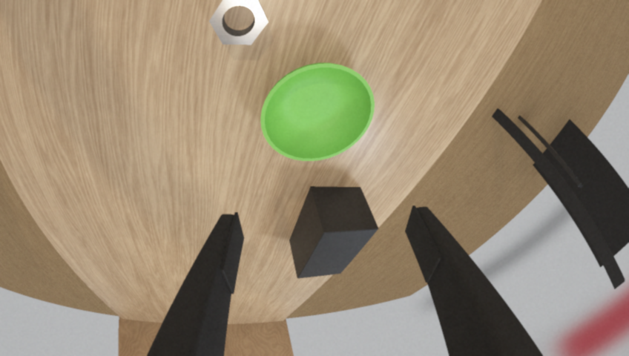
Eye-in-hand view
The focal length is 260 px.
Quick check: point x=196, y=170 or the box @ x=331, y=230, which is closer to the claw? the box @ x=331, y=230
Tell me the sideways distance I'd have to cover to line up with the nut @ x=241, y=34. 48 mm left
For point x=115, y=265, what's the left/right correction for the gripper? 340 mm left
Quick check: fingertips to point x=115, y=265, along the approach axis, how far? around 125 mm
